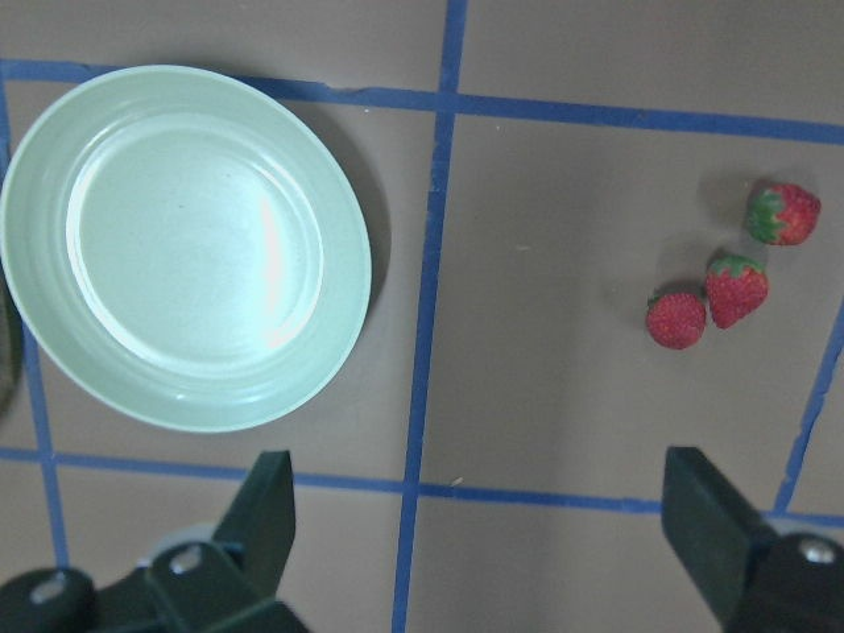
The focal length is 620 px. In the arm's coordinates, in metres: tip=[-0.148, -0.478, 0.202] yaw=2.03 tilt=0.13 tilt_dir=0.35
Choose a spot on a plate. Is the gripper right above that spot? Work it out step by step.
Plate: at (186, 244)
Spot straight below the gripper: (465, 267)
Gap right in the picture ≈ -0.153 m
Gap up in the picture ≈ 0.017 m
Picture right, in the arm's axes = (cos(yaw), sin(yaw)) = (cos(2.03), sin(2.03)) = (-0.443, 0.896)
Picture up, in the arm's axes = (-sin(yaw), cos(yaw)) = (-0.896, -0.443)
Move = gap right × picture right + gap up × picture up = -0.153 × (-0.443, 0.896) + 0.017 × (-0.896, -0.443) = (0.053, -0.145) m
Goal = tip + move = (-0.148, -0.478) + (0.053, -0.145) = (-0.095, -0.623) m
Distance to move = √(0.053² + (-0.145)²) = 0.154 m
Lined up (within 0.02 m)? 0.154 ≥ 0.02, so no
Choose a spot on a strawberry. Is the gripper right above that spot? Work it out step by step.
Strawberry: at (783, 211)
Spot straight below the gripper: (465, 267)
Gap right in the picture ≈ 0.158 m
Gap up in the picture ≈ 0.035 m
Picture right, in the arm's axes = (cos(yaw), sin(yaw)) = (cos(2.03), sin(2.03)) = (-0.443, 0.896)
Picture up, in the arm's axes = (-sin(yaw), cos(yaw)) = (-0.896, -0.443)
Move = gap right × picture right + gap up × picture up = 0.158 × (-0.443, 0.896) + 0.035 × (-0.896, -0.443) = (-0.101, 0.126) m
Goal = tip + move = (-0.148, -0.478) + (-0.101, 0.126) = (-0.249, -0.352) m
Distance to move = √((-0.101)² + 0.126²) = 0.161 m
Lined up (within 0.02 m)? 0.161 ≥ 0.02, so no
